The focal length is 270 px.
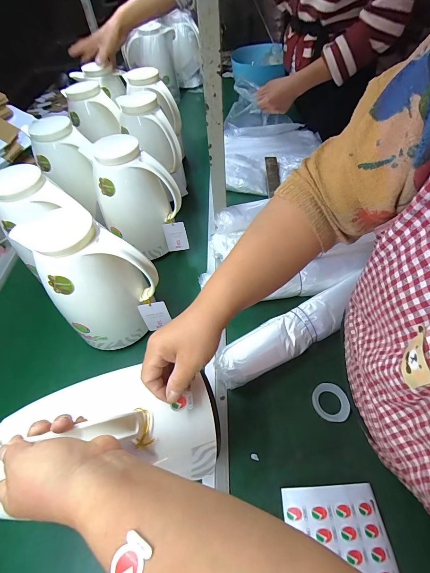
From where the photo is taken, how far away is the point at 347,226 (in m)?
0.314

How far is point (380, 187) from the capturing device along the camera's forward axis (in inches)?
9.78

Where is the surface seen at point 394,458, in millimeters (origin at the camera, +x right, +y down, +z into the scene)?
(189, 181, 285)

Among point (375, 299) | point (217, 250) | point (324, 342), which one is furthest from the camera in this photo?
point (217, 250)

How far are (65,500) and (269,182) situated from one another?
806 millimetres

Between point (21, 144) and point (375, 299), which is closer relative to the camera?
point (375, 299)

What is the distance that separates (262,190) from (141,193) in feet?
1.251

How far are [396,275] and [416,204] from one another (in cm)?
6.2

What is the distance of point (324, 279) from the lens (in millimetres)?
566

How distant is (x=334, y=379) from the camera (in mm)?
471

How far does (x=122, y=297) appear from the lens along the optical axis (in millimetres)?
483

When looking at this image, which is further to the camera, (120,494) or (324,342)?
(324,342)

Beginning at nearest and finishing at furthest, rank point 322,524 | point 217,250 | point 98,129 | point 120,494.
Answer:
point 120,494
point 322,524
point 217,250
point 98,129

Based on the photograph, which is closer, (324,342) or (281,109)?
(324,342)

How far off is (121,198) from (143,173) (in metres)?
0.091

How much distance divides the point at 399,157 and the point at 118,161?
44.8cm

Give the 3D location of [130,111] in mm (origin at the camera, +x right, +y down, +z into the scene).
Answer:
(-197, -411, 636)

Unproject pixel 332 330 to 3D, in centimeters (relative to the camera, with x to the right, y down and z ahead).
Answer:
(21.7, 8.2, 50.3)

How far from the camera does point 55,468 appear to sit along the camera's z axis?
0.619ft

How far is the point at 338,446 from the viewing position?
419 mm

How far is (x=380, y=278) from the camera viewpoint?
270 millimetres

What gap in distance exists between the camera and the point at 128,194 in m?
0.580

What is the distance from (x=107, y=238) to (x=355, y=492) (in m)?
0.503
